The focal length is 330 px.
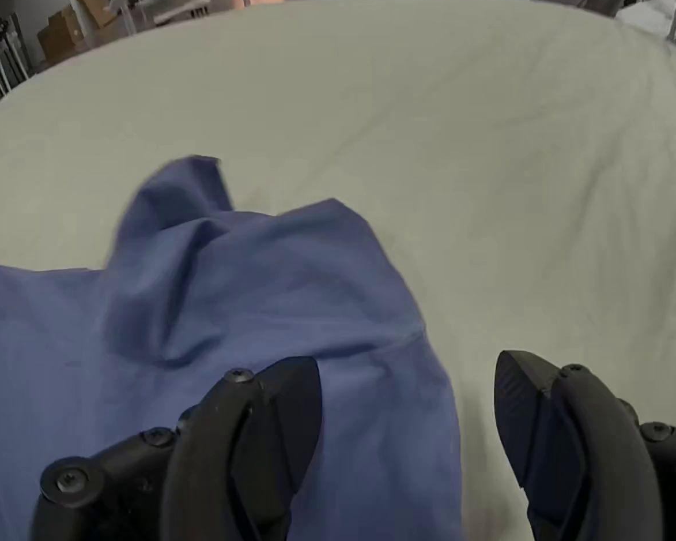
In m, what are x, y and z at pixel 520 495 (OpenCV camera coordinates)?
(0.073, 0.107, 0.112)

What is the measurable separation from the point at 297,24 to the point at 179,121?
9.75 inches

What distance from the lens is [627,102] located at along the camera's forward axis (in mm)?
222

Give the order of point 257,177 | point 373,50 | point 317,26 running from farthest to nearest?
point 317,26 > point 373,50 > point 257,177

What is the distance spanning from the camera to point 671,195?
16.3 cm

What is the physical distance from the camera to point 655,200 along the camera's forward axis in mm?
164

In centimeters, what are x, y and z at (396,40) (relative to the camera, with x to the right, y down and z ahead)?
(5.8, -27.1, 32.0)

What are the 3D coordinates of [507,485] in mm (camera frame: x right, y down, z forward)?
(68, 102, 116)

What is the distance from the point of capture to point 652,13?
154.4 centimetres

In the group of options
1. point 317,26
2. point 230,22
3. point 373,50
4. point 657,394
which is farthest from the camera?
point 230,22

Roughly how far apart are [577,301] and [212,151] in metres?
0.28

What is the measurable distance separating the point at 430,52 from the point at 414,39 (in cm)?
4.4

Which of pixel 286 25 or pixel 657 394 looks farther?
pixel 286 25

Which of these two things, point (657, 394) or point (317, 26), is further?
point (317, 26)

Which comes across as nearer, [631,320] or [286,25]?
[631,320]

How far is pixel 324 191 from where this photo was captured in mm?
213

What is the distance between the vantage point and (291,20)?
401mm

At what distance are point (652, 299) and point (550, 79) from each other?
0.840ft

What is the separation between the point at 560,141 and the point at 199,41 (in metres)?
0.53

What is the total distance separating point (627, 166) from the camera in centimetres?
18.3

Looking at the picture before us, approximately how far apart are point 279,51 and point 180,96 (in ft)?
0.43

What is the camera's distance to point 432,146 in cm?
21.9

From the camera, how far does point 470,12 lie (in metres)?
0.36
